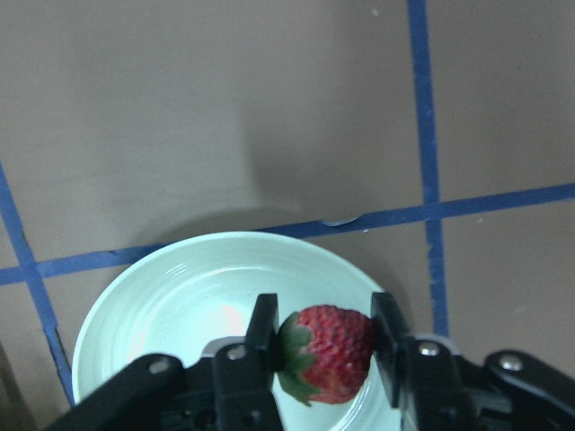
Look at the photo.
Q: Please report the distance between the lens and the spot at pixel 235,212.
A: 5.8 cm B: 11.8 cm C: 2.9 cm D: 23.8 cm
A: D
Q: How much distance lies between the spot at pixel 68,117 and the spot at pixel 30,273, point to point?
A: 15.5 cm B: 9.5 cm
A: B
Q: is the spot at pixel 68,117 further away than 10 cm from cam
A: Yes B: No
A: A
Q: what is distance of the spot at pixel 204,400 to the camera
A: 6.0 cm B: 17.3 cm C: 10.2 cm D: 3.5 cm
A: C
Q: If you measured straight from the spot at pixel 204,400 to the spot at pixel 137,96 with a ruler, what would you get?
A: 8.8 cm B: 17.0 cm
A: B
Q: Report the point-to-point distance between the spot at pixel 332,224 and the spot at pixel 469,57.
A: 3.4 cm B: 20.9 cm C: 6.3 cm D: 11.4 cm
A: D
